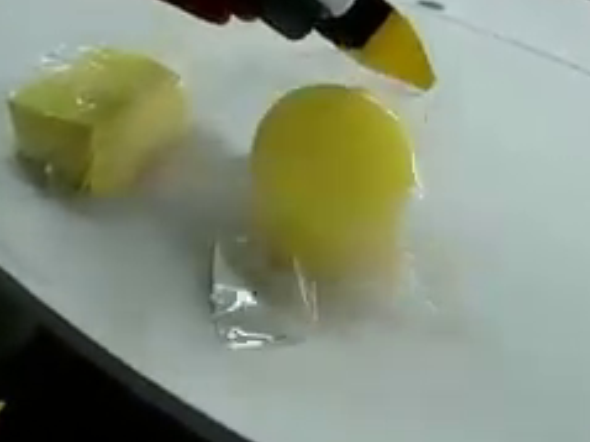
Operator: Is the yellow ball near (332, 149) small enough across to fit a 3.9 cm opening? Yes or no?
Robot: No.
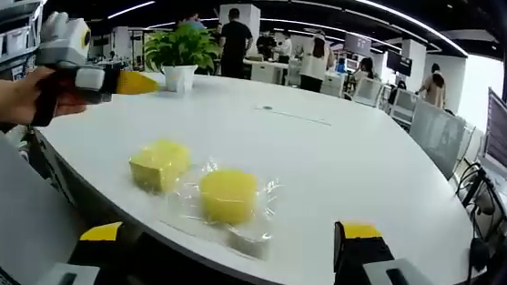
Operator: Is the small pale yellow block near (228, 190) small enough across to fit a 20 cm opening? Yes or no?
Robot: Yes.
